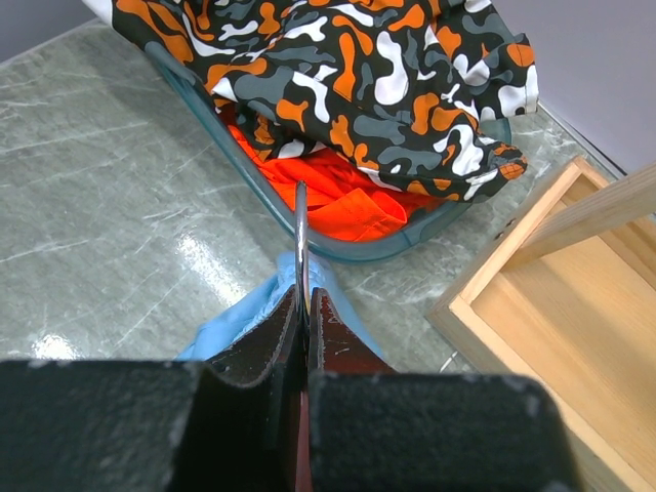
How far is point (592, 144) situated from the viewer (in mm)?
513

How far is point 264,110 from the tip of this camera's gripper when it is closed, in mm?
202

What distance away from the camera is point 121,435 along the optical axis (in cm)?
3.0

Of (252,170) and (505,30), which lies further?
(505,30)

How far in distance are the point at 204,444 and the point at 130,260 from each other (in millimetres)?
355

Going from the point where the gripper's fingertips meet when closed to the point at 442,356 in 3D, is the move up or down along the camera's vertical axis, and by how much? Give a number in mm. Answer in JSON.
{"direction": "down", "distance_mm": 85}

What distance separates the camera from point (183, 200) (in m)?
0.38

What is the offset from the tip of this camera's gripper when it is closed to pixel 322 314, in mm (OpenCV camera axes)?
(5, 1, -37)

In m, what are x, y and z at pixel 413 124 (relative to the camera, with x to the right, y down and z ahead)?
(0.075, -0.107, 0.346)

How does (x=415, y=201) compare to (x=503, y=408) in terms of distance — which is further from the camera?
(x=415, y=201)

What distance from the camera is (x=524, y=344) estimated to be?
393 mm

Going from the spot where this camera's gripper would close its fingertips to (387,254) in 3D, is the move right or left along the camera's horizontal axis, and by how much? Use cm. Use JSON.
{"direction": "right", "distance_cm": 5.3}

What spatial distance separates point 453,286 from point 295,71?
24.1cm

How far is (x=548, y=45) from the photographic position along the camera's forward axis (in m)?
0.47

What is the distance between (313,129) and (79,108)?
0.819 feet

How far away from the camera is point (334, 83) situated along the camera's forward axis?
1.058ft

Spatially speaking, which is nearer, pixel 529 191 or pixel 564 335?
pixel 564 335

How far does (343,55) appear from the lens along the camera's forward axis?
0.33 m

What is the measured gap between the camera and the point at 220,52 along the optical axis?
37.3 centimetres

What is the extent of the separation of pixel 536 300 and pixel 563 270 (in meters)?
0.05

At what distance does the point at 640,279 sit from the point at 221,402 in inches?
21.27

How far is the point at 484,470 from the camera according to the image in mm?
29

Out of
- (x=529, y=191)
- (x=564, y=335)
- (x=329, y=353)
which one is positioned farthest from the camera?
(x=529, y=191)

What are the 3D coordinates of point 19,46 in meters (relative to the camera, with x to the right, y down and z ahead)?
(-0.308, -0.203, 0.399)

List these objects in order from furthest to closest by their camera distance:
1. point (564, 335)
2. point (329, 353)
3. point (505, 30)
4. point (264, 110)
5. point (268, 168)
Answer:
point (564, 335) → point (505, 30) → point (268, 168) → point (264, 110) → point (329, 353)

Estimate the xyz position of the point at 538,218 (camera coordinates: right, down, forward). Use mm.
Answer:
(205, -29, 386)

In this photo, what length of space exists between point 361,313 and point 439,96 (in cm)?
20.7
